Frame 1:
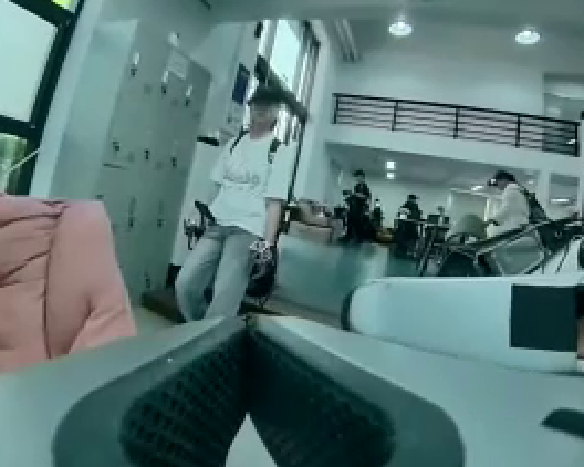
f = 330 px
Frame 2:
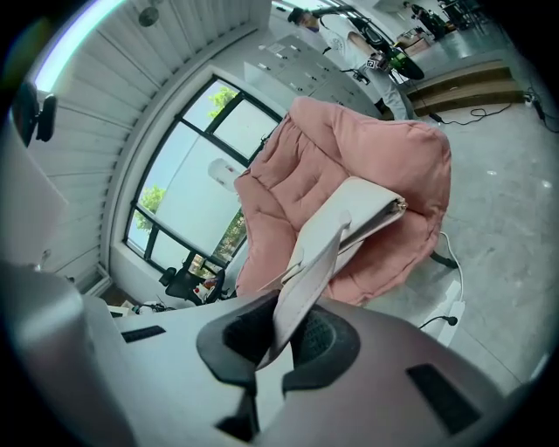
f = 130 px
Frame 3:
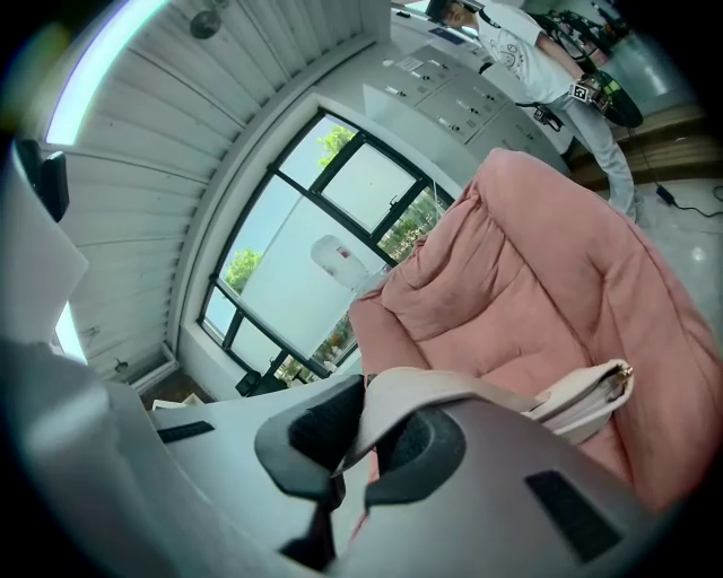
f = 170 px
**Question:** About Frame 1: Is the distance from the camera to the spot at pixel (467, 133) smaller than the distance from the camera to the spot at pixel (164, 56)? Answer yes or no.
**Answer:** No.

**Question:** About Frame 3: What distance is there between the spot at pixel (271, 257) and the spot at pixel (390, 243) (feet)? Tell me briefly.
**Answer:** They're about 4.7 ft apart.

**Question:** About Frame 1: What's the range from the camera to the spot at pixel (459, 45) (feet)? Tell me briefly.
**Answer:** Depth: 15.0 ft.

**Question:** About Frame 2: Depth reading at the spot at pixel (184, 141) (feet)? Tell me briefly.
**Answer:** Maybe 5.3 ft.

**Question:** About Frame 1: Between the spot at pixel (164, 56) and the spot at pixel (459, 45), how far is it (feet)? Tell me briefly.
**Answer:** About 15.7 ft apart.

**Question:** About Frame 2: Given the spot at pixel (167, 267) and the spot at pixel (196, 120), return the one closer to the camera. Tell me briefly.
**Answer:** The spot at pixel (196, 120), it seems.

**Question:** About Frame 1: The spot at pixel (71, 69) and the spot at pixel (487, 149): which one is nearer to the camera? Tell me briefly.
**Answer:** Going with the spot at pixel (71, 69).

